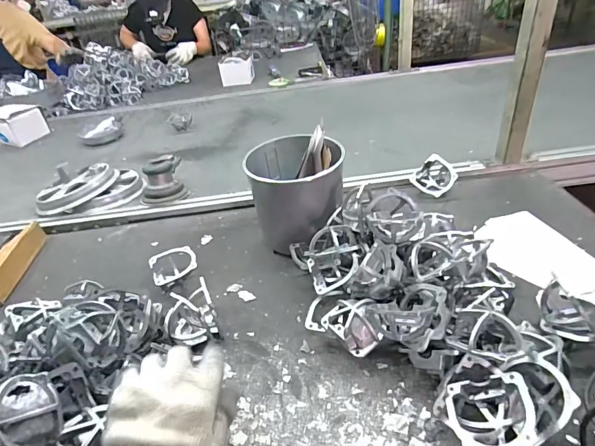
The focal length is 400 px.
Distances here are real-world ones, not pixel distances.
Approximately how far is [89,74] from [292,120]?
105.9 cm

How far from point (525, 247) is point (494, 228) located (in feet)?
0.221

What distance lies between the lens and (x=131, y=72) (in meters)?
1.846

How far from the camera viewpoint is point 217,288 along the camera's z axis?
71.5 cm

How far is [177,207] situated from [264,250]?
1.030ft

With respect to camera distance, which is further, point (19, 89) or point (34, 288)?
point (19, 89)

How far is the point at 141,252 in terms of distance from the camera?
83.1 centimetres

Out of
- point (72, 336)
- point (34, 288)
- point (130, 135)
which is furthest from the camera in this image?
point (130, 135)

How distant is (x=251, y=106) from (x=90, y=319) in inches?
45.51

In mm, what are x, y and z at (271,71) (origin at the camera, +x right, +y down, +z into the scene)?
(-119, -698, 1843)

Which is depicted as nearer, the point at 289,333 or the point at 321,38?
the point at 289,333

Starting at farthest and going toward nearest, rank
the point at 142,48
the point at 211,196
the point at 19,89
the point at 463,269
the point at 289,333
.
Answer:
the point at 142,48 → the point at 19,89 → the point at 211,196 → the point at 289,333 → the point at 463,269

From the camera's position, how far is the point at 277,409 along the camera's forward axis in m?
0.515

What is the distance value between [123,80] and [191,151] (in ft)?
2.714

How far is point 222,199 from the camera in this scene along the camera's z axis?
38.10 inches

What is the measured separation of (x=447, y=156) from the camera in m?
1.017

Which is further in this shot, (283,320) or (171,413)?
(283,320)

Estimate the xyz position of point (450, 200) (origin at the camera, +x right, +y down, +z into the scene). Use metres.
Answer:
(0.331, -0.048, 0.863)

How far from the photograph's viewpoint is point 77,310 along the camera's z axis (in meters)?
0.508

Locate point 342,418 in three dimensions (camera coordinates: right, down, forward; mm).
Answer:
(56, 243, 495)

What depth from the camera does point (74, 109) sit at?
1737 mm

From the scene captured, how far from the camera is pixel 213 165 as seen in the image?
1127 mm

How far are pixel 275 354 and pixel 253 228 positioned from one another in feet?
1.109
